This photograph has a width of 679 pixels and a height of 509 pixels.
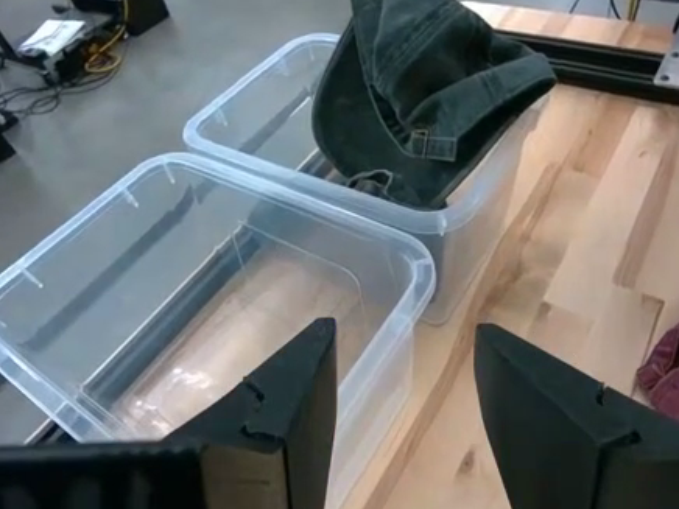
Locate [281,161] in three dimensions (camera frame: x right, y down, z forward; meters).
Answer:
(-0.057, -0.092, 0.500)

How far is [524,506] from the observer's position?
8.0 centimetres

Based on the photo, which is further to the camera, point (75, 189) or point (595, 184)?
point (75, 189)

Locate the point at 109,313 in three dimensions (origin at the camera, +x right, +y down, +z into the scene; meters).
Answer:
(-0.179, 0.046, 0.401)

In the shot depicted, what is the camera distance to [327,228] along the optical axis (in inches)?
12.98

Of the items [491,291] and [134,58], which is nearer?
[491,291]

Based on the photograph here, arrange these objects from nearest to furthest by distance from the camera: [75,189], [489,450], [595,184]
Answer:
1. [489,450]
2. [595,184]
3. [75,189]

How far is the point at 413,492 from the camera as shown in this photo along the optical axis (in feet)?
1.128

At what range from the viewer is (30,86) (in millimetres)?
2808

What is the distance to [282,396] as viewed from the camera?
0.233 ft

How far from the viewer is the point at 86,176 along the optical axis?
217.4 centimetres

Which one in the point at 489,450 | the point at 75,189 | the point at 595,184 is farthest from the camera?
the point at 75,189

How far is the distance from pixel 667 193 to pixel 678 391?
231mm

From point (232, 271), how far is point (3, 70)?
3.243 metres

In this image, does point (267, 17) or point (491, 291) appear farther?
point (267, 17)

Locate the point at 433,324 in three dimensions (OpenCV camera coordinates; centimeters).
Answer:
(8.1, 6.0, 42.8)

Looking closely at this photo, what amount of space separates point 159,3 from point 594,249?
329.1 centimetres

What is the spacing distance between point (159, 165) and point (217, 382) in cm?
18.2

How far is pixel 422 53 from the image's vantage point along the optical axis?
34.8 centimetres

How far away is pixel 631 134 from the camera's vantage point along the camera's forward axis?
1.766 feet

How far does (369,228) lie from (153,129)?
7.439ft

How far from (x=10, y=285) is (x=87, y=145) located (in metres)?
2.263

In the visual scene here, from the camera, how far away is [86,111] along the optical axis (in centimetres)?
254.5
